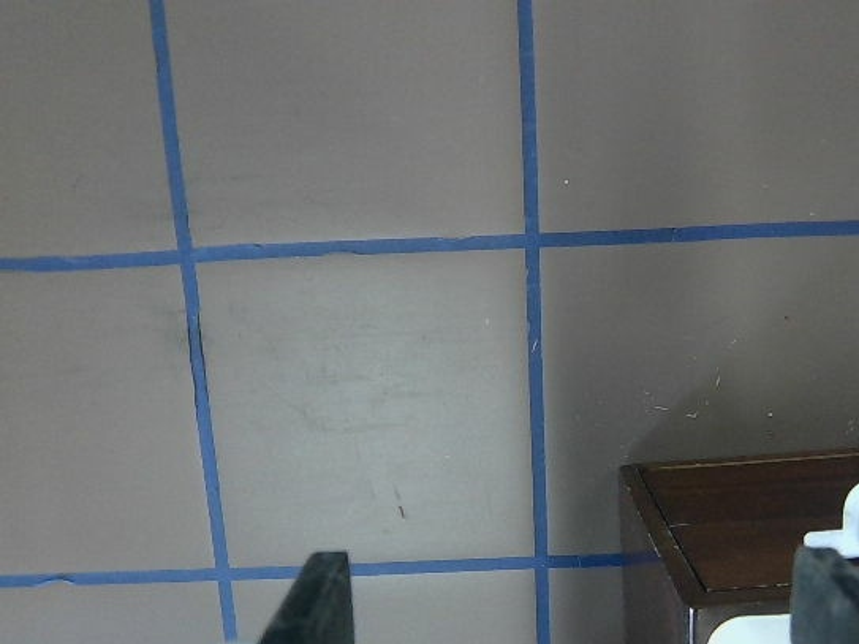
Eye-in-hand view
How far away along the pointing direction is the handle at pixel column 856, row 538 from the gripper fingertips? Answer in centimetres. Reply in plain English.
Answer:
20.8 cm ahead.
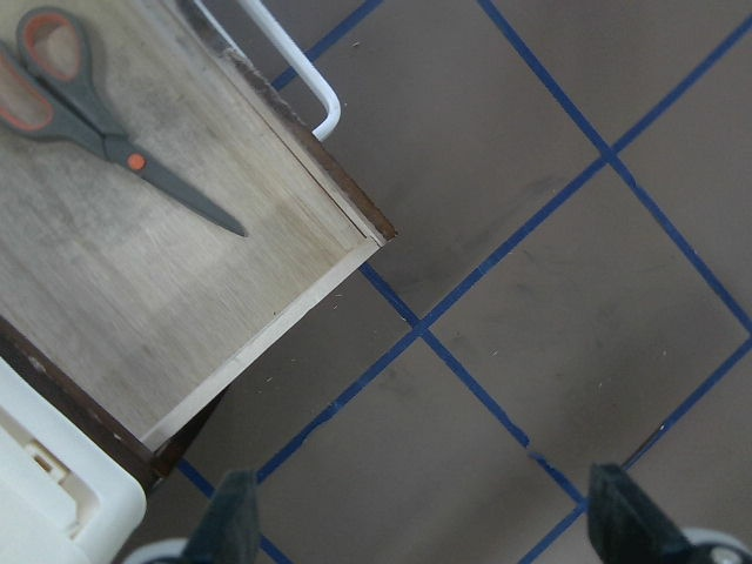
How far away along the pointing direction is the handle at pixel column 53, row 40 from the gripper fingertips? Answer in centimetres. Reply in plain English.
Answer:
20.3 cm ahead.
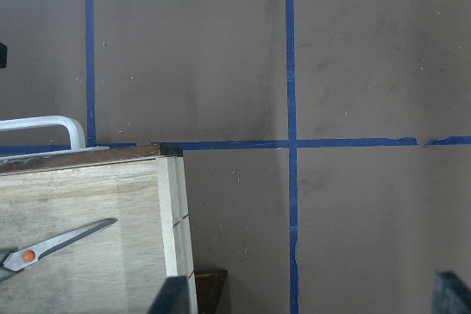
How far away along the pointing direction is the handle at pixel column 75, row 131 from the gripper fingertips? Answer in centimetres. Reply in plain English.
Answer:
27.2 cm ahead.
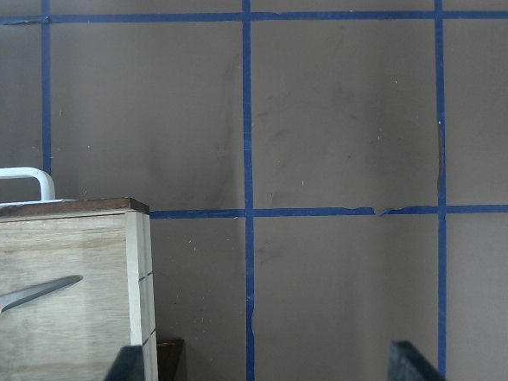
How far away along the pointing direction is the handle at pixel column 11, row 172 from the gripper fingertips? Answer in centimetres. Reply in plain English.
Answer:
28.1 cm ahead.
